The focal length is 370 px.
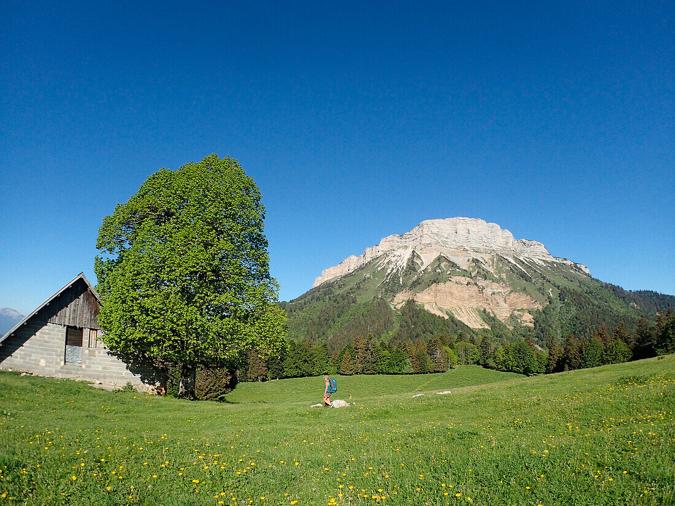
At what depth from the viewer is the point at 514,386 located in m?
28.8

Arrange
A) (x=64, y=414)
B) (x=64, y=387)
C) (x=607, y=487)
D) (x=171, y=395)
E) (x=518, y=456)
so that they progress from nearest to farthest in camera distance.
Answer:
1. (x=607, y=487)
2. (x=518, y=456)
3. (x=64, y=414)
4. (x=64, y=387)
5. (x=171, y=395)

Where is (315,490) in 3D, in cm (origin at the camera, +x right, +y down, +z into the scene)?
(-49, 535, 831)

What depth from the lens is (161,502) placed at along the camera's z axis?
24.3ft

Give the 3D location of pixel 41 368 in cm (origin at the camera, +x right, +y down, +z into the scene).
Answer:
(-2059, 807, 2566)

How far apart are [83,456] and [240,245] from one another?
58.9 ft

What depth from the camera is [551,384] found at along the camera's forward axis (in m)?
27.0

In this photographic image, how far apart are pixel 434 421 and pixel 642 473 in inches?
378

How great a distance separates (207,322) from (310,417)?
9022 mm

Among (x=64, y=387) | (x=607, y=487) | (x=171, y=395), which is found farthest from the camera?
(x=171, y=395)

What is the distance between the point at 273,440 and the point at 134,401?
13.9m

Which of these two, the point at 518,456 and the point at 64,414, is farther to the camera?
the point at 64,414

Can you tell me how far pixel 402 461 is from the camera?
988 centimetres

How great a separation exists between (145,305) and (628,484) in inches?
886

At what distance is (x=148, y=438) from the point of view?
40.3 feet

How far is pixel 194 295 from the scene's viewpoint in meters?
23.8

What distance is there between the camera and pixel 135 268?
22.8m

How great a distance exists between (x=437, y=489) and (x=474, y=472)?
4.10 ft

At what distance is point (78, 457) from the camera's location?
8898 millimetres

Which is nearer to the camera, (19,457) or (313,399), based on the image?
(19,457)

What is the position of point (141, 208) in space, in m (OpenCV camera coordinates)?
(-13.62, -3.07, 25.62)

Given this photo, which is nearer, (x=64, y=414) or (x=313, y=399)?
(x=64, y=414)

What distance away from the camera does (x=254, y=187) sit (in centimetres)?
2786
